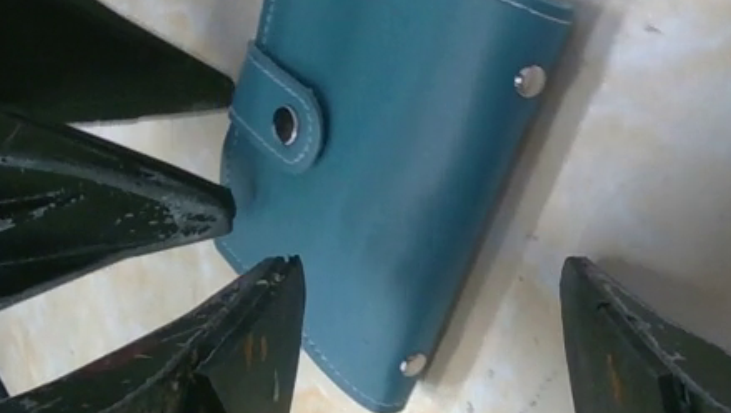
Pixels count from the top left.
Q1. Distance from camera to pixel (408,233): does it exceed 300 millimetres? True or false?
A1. False.

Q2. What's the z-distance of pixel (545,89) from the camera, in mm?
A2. Approximately 149 millimetres.

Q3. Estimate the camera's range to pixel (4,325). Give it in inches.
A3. Approximately 16.0 inches.

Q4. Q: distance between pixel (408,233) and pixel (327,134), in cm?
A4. Approximately 3.2 centimetres.

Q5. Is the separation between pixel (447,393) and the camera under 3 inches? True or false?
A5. False.

